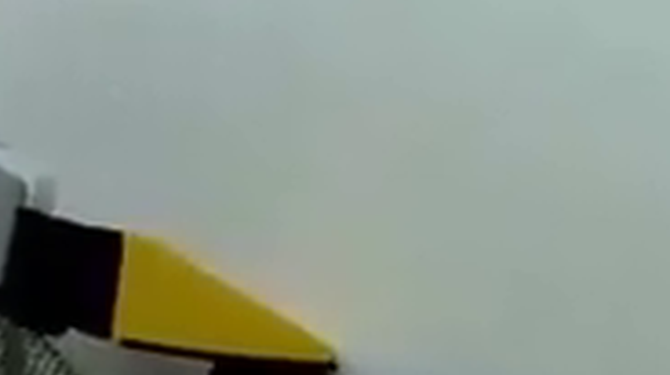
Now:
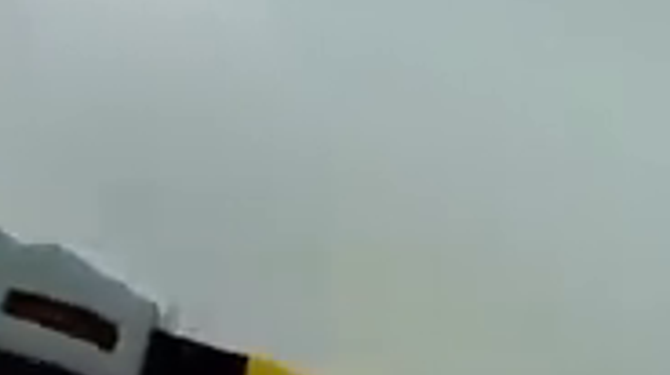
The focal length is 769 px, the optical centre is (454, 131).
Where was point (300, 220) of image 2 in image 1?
[234, 100]
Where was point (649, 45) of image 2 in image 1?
out of view
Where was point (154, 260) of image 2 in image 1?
[87, 155]
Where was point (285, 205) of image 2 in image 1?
[218, 85]
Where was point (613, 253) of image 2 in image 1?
[577, 122]
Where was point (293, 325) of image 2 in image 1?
[230, 217]
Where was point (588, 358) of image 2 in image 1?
[551, 243]
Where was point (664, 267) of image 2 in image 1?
[635, 138]
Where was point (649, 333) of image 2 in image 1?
[620, 213]
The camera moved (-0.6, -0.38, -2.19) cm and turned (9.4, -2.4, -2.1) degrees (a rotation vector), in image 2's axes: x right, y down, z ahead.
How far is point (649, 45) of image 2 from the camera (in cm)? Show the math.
Match in image 1: out of view, so can't triangulate
Depth ≈ 20.8 cm
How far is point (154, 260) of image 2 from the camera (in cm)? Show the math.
Match in image 1: (87, 155)
Lens distortion: too large to triangulate
Depth ≈ 25.8 cm
